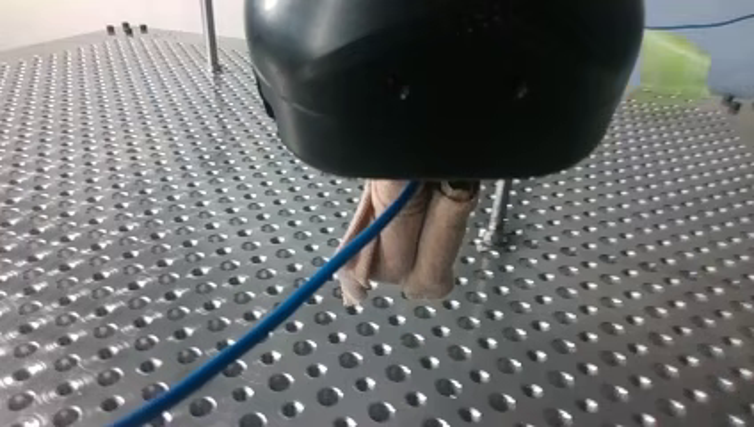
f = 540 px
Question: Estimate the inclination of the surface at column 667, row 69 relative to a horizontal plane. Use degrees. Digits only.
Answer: 65

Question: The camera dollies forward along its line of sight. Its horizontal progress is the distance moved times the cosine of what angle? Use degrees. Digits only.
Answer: 29

